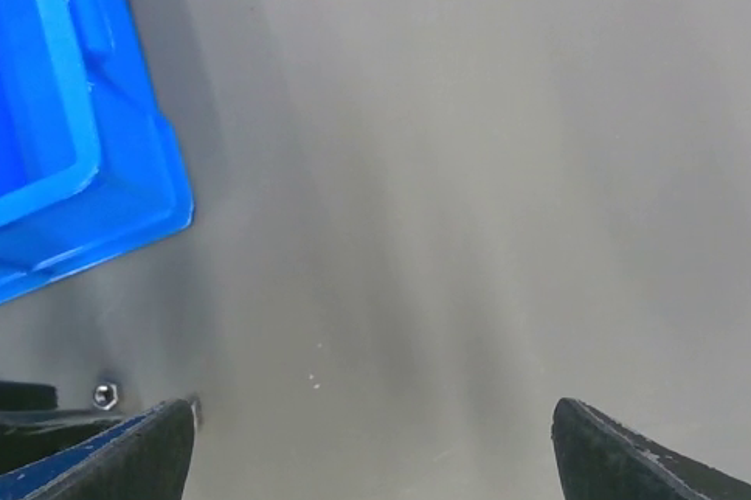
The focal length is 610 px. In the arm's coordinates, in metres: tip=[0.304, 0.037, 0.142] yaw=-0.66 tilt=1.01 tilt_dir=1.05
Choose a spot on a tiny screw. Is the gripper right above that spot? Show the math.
Tiny screw: pixel (104, 393)
Where the gripper would land: (435, 407)
Offset right in the image ≈ -0.167 m
Offset up in the image ≈ 0.006 m
Image right, in the arm's axes = (cos(yaw), sin(yaw)) = (cos(-0.66), sin(-0.66)) = (0.790, -0.613)
Image up, in the arm's axes = (-sin(yaw), cos(yaw)) = (0.613, 0.790)
Move = offset right × image right + offset up × image up = -0.167 × (0.790, -0.613) + 0.006 × (0.613, 0.790) = (-0.128, 0.107) m
New position = tip + move = (0.304, 0.037) + (-0.128, 0.107) = (0.176, 0.144) m
Distance to move = √((-0.128)² + 0.107²) = 0.167 m
Lined up (within 0.02 m)? 0.167 ≥ 0.02, so no
